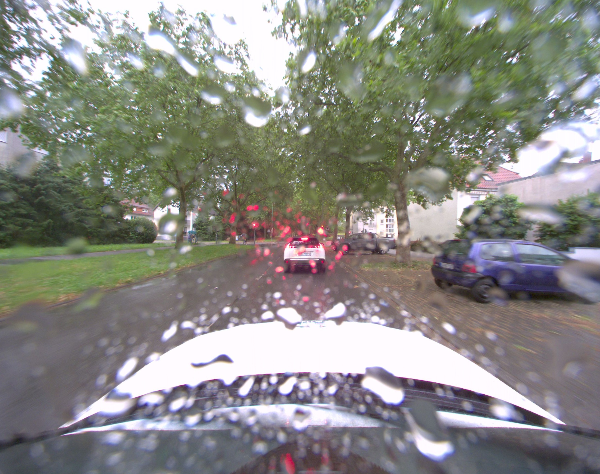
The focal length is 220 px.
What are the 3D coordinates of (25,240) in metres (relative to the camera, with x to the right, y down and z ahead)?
(-25.00, 0.43, 20.10)

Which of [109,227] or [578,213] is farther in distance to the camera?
[109,227]

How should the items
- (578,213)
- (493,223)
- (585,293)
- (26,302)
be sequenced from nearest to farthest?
(26,302)
(585,293)
(578,213)
(493,223)

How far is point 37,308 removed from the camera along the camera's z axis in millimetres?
4717

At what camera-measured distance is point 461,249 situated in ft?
17.6

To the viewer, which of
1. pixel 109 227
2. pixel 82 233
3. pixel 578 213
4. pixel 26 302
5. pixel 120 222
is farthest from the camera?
pixel 120 222

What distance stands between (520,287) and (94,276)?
38.8ft

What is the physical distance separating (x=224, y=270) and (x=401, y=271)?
7.62 metres

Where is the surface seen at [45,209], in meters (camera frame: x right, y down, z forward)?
(-24.77, -2.47, 21.52)

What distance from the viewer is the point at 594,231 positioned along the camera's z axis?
1179 cm

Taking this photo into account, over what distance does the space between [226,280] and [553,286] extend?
870 centimetres

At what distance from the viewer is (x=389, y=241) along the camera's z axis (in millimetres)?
18485

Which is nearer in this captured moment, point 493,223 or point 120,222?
point 493,223

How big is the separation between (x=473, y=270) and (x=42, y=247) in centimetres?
3262

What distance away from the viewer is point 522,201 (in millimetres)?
18321

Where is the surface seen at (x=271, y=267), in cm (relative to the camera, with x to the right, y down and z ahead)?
(-156, 152, 1074)

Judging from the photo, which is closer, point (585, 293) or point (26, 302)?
point (26, 302)

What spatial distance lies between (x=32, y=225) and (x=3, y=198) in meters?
2.73

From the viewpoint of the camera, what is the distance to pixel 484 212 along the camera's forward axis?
1594cm

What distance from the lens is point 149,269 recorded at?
885cm

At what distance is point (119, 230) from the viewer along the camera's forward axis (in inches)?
1153

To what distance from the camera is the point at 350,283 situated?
722cm

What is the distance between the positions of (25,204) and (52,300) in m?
25.5
